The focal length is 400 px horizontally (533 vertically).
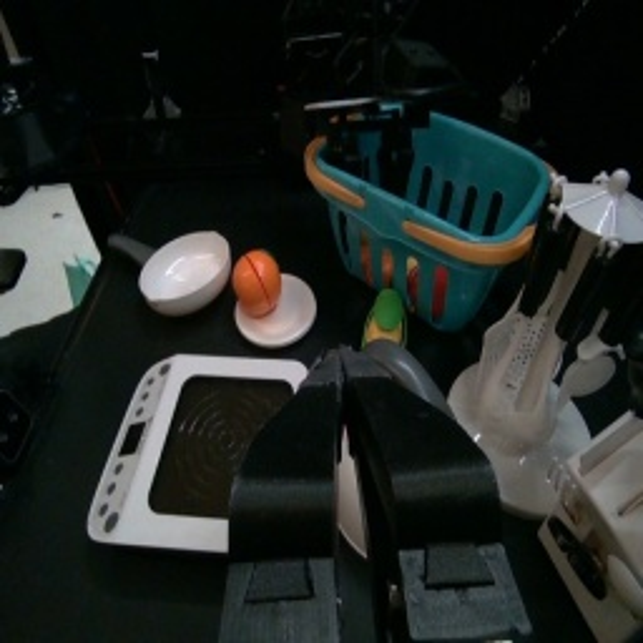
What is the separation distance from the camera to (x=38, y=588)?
35.2cm

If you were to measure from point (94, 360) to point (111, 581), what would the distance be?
9.76 inches

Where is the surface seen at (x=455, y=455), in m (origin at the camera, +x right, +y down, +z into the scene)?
(0.028, 0.020, 0.080)

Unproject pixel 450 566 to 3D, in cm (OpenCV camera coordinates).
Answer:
(2.4, 3.3, 7.1)

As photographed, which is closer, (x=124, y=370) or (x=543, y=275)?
(x=543, y=275)

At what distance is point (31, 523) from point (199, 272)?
320 mm

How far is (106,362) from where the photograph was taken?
519mm

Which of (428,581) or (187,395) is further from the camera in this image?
(187,395)

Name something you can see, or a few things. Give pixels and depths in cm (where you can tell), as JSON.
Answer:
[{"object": "white spatula", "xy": [538, 330], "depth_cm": 30.4}, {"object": "white bowl", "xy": [187, 270], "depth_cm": 61.6}, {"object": "white scale", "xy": [217, 430], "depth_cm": 41.3}, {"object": "plate", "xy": [292, 312], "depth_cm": 53.2}, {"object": "yellow-green fruit", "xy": [385, 320]}]

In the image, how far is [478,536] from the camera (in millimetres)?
72

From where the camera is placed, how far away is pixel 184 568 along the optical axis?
0.35 metres

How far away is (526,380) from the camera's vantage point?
12.67 inches

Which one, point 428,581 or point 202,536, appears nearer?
point 428,581

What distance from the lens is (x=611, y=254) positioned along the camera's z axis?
0.24m

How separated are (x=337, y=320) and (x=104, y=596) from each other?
341mm

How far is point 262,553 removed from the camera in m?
0.07

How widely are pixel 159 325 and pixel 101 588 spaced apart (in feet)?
0.91

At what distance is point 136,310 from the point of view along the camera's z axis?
58.3 centimetres
